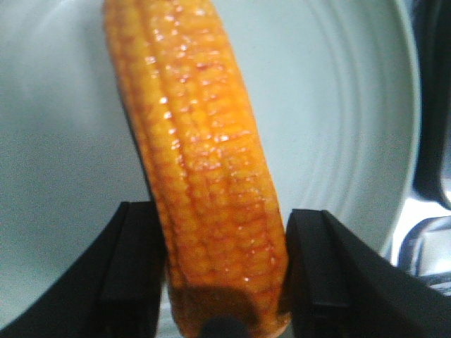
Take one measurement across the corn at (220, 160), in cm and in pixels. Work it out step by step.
Physical span ≈ 3.2 cm
Opposite edges: (148, 178), (262, 151)
Span in pixels = √((262 − 148)² + (178 − 151)²) = 117 px
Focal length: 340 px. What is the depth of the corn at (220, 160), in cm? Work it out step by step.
Distance from the camera = focal length × physical span / span in pixels = 340 × 3.2 / 117 = 9.3 cm
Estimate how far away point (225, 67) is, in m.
0.09
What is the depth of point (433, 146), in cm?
14.5
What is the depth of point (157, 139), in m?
0.09
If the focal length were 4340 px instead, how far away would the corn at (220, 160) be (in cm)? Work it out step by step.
Distance from the camera = focal length × physical span / span in pixels = 4340 × 3.2 / 117 = 118.7 cm
